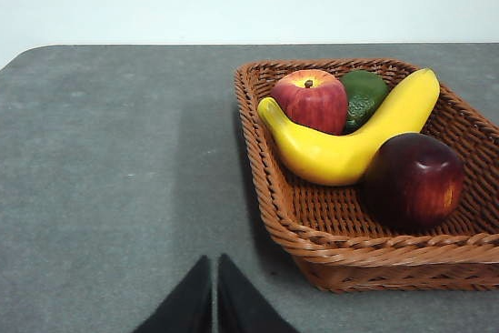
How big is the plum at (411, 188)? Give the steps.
Real size ≈ 6.5 cm
Edges: (392, 227), (436, 139)
Size in the image = √((436 - 392)² + (227 - 139)²) = 98 px
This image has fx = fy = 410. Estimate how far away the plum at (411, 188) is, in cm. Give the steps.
Distance = focal length · real size / size in the image = 410 · 6.5 / 98 = 27.2 cm
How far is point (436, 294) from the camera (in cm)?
26.0
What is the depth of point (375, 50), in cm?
67.7
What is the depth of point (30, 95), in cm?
50.6
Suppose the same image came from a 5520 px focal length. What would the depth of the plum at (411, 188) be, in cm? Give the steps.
Distance = focal length · real size / size in the image = 5520 · 6.5 / 98 = 366.1 cm
